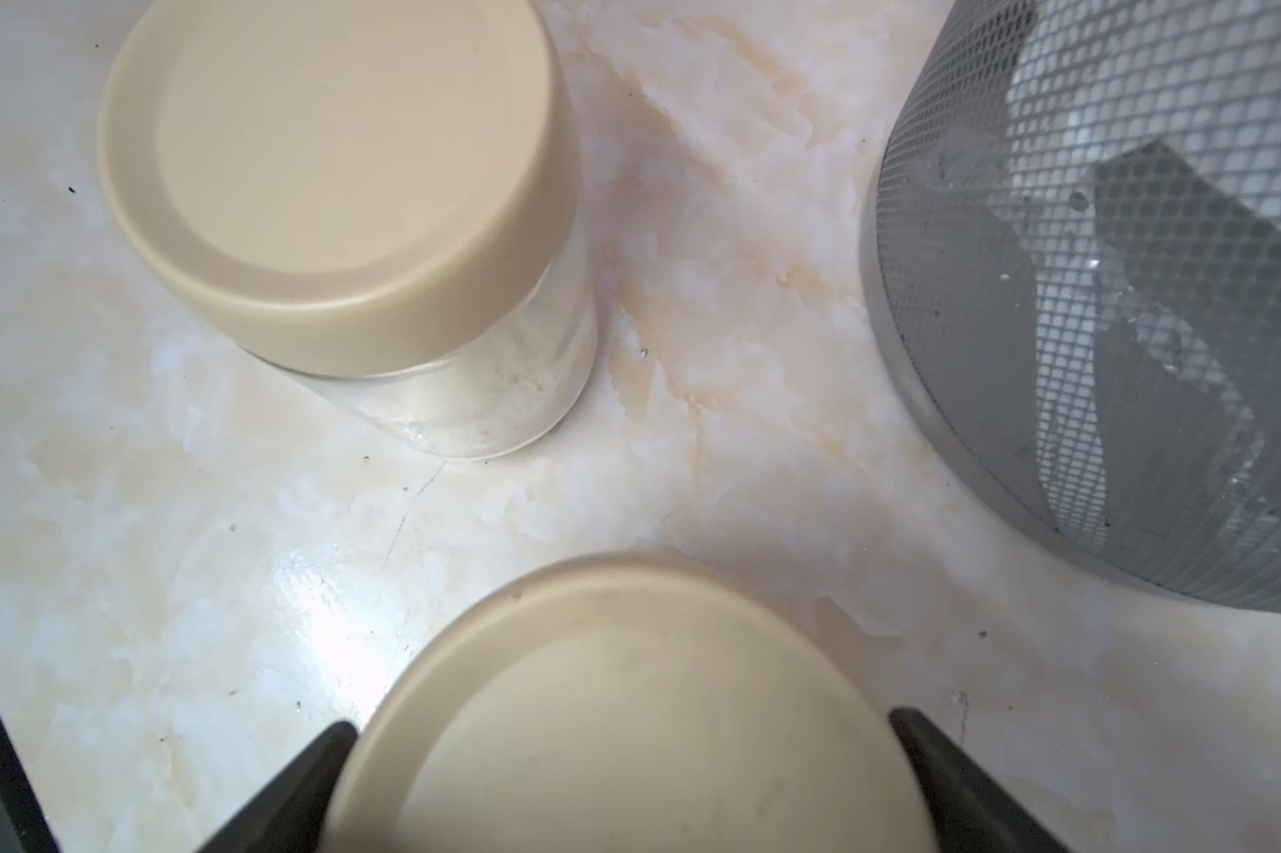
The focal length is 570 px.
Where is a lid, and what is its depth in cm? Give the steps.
Pixel: (623, 775)
Endpoints: (351, 756), (903, 756)
Apparent size = 903 - 351 = 552 px
Real size ≈ 6.8 cm
Depth = focal length * real size / apparent size = 570 * 6.8 / 552 = 7.0 cm
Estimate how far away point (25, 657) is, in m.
0.185
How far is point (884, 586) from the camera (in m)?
0.189
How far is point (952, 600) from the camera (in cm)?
18.8
